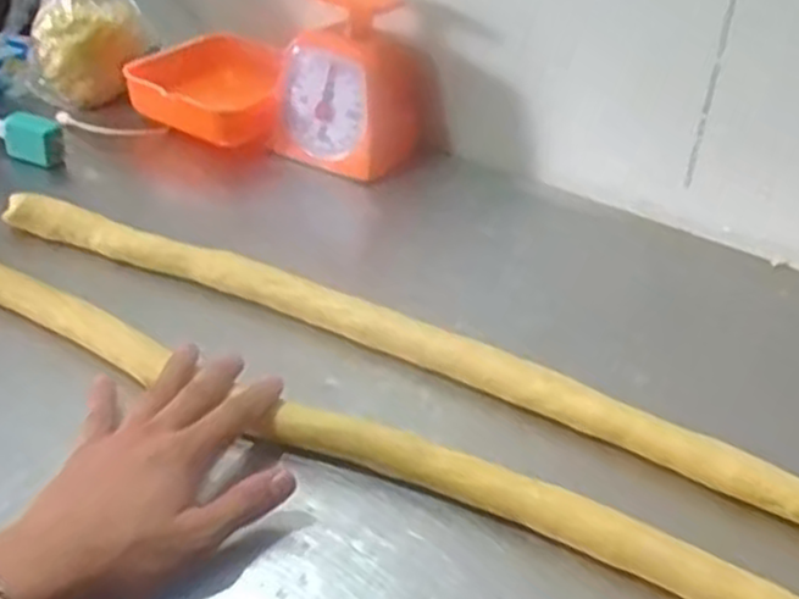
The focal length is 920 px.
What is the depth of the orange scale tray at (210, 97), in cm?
95.6
